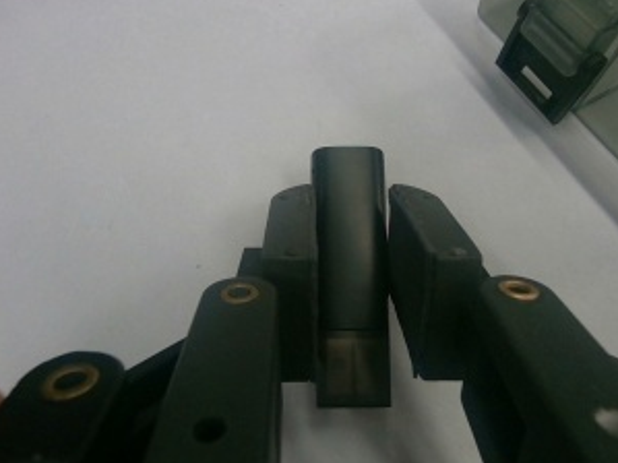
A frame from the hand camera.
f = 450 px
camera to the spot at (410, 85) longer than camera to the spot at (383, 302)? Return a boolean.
true
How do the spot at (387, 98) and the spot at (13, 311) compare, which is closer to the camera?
the spot at (13, 311)
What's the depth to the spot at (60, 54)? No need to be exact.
157 millimetres
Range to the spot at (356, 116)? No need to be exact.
139 millimetres
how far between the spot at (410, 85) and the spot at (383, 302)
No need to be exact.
80 millimetres
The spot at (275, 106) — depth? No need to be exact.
142 millimetres
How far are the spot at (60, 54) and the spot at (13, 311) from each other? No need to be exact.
91 millimetres
